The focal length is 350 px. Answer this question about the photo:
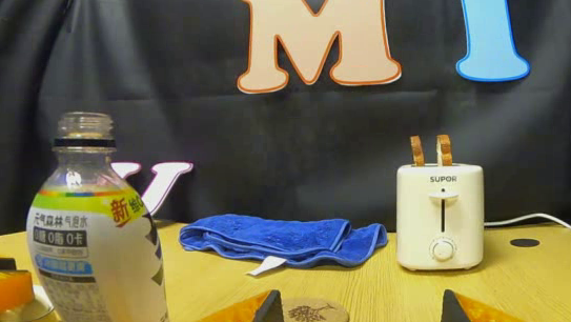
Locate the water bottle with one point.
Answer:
(99, 260)

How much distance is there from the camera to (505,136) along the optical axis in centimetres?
63.9

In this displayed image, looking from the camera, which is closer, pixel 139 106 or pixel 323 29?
pixel 323 29

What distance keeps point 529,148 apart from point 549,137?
0.063 meters

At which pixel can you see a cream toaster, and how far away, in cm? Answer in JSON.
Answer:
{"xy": [441, 217], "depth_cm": 44.7}

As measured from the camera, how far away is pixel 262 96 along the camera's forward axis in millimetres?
826

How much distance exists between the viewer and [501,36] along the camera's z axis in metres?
0.618

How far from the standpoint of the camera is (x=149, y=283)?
0.450 feet

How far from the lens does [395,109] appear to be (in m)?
0.720

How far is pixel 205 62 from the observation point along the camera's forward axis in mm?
881

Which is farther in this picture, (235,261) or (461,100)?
(461,100)

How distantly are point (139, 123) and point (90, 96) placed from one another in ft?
0.794

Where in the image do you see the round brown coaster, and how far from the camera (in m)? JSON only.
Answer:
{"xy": [313, 317], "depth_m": 0.348}

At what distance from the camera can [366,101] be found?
739 millimetres

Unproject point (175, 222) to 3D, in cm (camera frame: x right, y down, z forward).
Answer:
(-31.2, 18.9, 88.7)

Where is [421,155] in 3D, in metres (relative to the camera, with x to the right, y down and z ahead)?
(0.237, -0.011, 0.556)

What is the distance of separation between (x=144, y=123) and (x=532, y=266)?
1.066 metres

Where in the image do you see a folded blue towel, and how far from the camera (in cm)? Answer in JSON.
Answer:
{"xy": [280, 238], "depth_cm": 62.1}

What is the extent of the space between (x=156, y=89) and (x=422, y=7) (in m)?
0.797

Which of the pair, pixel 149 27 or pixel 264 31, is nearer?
pixel 264 31

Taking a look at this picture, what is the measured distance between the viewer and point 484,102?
661 mm
